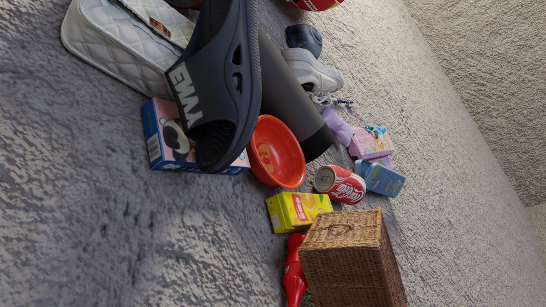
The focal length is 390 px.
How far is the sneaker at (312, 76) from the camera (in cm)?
83.6
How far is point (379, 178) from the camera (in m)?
0.882
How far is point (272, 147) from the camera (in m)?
0.616
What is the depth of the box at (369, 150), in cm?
100.0
